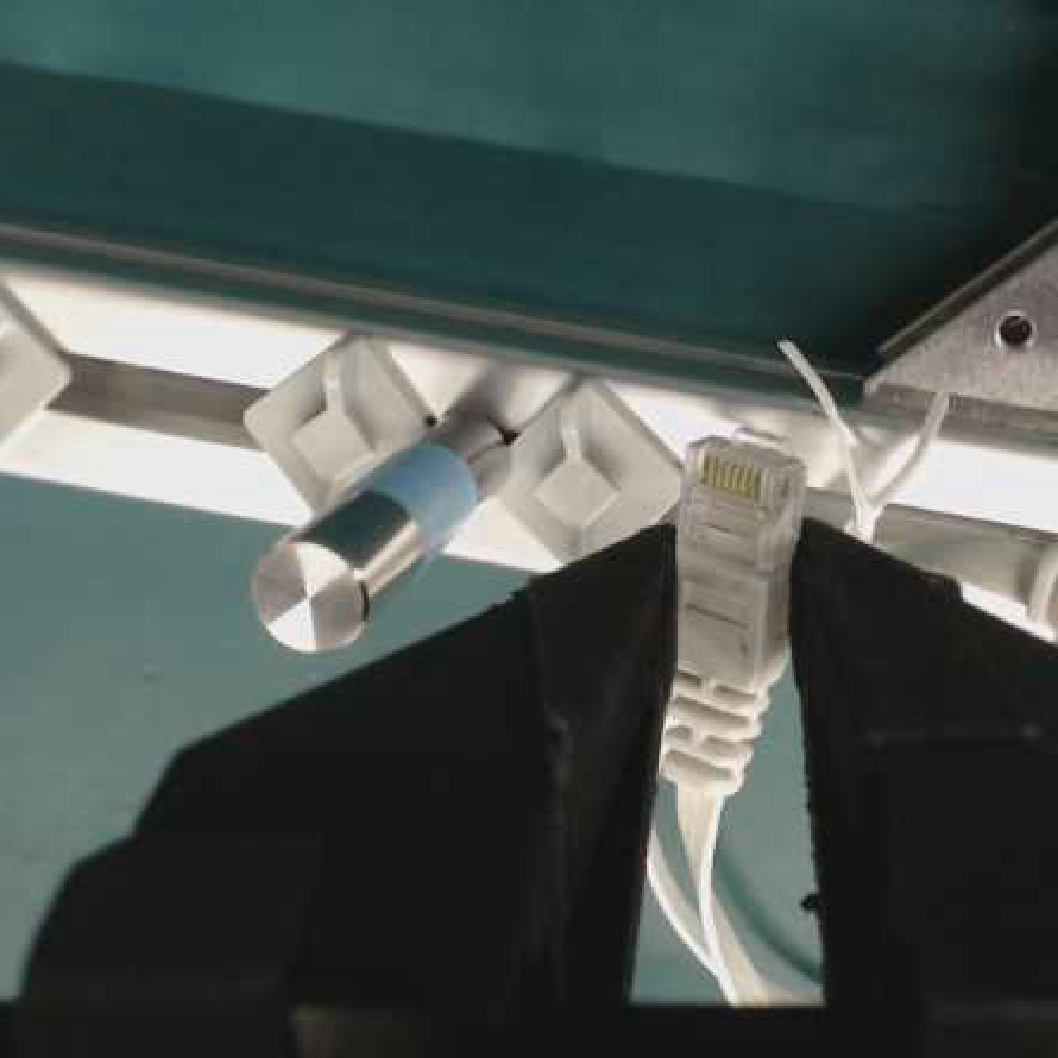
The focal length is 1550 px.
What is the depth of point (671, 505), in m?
0.194
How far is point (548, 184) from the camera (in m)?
0.217
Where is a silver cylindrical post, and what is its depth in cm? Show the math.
Location: (322, 576)
Opposite edges: (348, 495), (417, 564)
Size in the image = sqrt((417 - 348)^2 + (564 - 495)^2) = 98 px
Real size: about 1.0 cm
Depth = focal length * real size / size in the image = 1550 * 1.0 / 98 = 15.8 cm
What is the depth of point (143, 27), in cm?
22.1
